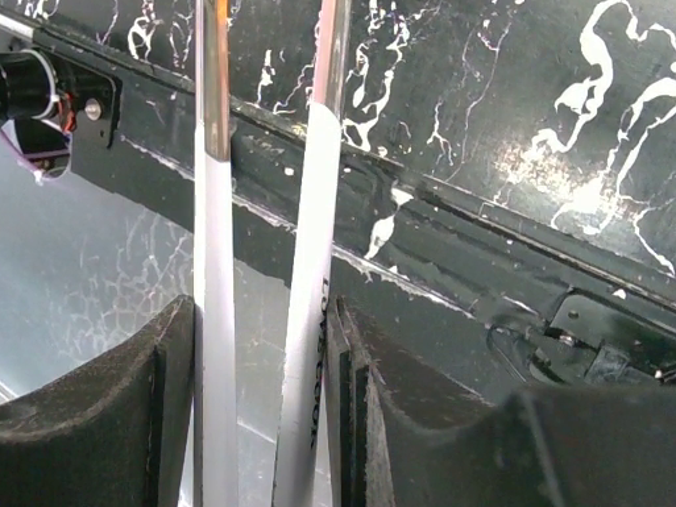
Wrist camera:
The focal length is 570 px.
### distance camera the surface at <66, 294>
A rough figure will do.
64cm.

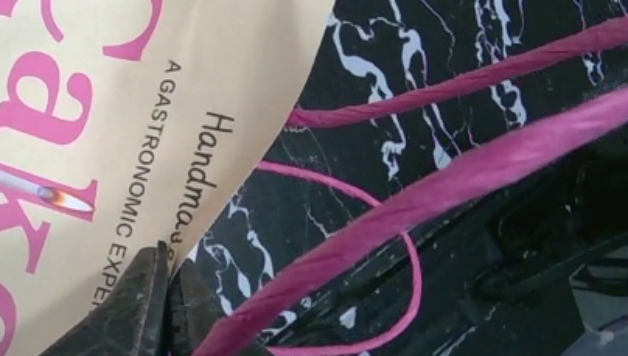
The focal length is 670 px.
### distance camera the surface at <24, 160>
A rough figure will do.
14cm.

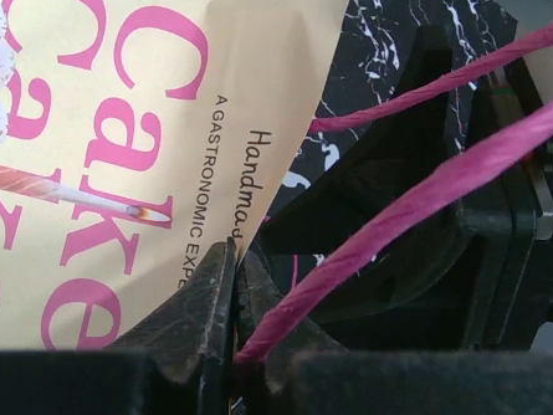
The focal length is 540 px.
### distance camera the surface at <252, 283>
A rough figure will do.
11cm.

